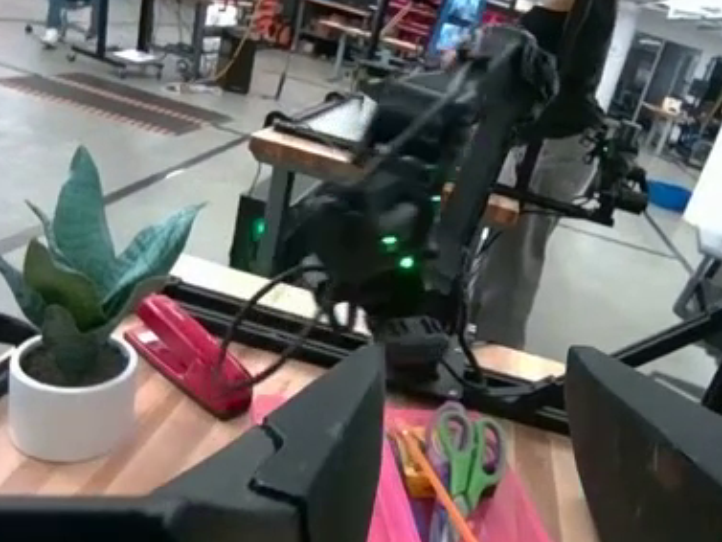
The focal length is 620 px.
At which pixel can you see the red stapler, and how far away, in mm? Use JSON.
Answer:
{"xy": [192, 349], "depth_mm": 670}

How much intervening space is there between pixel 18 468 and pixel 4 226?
2.593 metres

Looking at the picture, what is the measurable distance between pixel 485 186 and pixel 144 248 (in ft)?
0.989

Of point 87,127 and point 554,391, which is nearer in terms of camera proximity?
point 554,391

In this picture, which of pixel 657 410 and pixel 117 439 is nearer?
pixel 657 410

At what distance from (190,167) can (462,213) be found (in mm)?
3698

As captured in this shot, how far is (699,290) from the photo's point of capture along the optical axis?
7.519ft

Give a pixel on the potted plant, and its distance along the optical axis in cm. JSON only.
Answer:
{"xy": [71, 334], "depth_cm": 52.5}

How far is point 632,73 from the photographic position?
494.1cm

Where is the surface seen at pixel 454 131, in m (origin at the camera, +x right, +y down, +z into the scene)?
(0.082, -0.121, 0.530)

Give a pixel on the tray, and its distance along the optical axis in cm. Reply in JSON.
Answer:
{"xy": [516, 537], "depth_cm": 55.3}

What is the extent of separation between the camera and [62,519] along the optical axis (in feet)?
0.121

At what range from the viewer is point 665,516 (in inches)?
2.66

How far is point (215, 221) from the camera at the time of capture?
331.7 centimetres

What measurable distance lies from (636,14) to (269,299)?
5062mm

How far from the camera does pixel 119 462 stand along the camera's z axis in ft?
1.870

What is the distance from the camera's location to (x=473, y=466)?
0.597 metres

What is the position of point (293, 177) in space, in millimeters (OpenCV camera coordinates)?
(-208, -301, 2023)

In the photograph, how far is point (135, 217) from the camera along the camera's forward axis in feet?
10.392

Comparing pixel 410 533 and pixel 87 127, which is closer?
pixel 410 533
